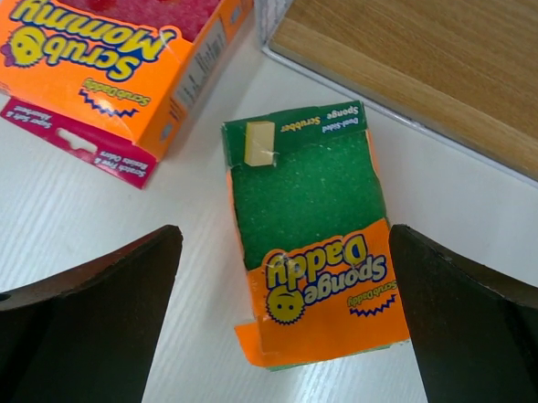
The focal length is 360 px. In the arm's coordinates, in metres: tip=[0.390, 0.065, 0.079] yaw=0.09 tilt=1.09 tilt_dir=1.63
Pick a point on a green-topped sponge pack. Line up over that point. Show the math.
Green-topped sponge pack: pixel (311, 239)
Spot straight below the gripper: (281, 237)
Error right in the image ≈ 0.014 m
Error up in the image ≈ -0.001 m
Image right, in the arm's axes = (cos(yaw), sin(yaw)) = (cos(0.09), sin(0.09)) = (0.996, 0.090)
Image up, in the arm's axes = (-sin(yaw), cos(yaw)) = (-0.090, 0.996)
Move = error right × image right + error up × image up = 0.014 × (0.996, 0.090) + (-0.001) × (-0.090, 0.996) = (0.014, 0.000) m
Goal = tip + move = (0.390, 0.065) + (0.014, 0.000) = (0.404, 0.065) m
Distance to move = √(0.014² + 0.000²) = 0.014 m
Lined up already (within 0.02 m)? 0.014 < 0.02, so yes
